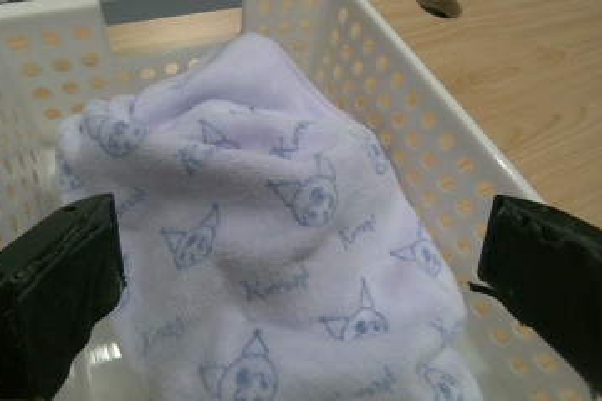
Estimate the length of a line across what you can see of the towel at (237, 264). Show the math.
Actual size ~ 14.1 cm
Opposite edges: (116, 311), (403, 200)
Size in pixels = sqrt((403 - 116)**2 + (311 - 200)**2) = 308 px
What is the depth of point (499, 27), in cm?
36.9
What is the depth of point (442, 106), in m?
0.178
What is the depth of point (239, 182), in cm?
13.4
